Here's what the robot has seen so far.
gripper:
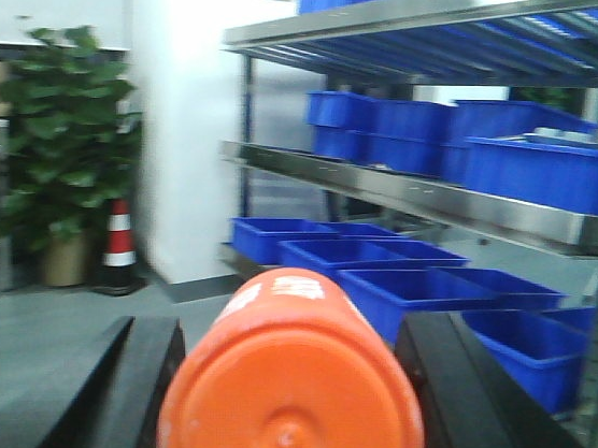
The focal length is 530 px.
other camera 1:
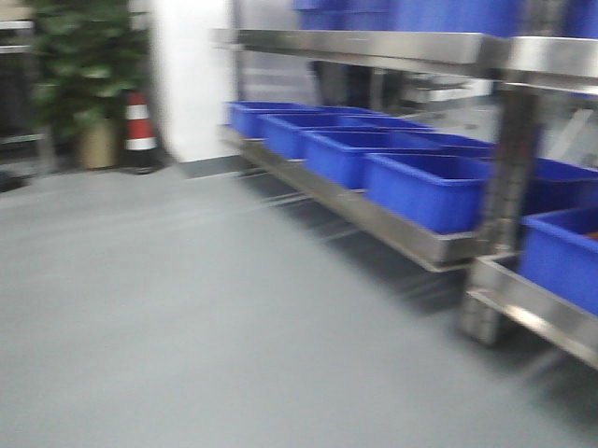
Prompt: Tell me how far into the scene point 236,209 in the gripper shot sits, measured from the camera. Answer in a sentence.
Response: That's 121.1 inches.

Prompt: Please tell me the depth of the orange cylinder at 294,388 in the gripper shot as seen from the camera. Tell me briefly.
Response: Maybe 3.3 inches.

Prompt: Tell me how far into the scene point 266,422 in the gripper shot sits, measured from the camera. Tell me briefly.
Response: Looks like 3.3 inches.

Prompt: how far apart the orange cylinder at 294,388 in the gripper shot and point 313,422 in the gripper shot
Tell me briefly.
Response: Around 0.2 inches, point to point.

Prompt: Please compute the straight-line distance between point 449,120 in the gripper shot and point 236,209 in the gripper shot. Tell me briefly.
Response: Roughly 61.9 inches.

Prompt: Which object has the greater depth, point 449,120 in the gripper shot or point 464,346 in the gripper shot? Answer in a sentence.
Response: Point 449,120 in the gripper shot, it's more distant.

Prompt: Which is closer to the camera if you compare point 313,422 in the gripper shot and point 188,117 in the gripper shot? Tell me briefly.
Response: Should be point 313,422 in the gripper shot.

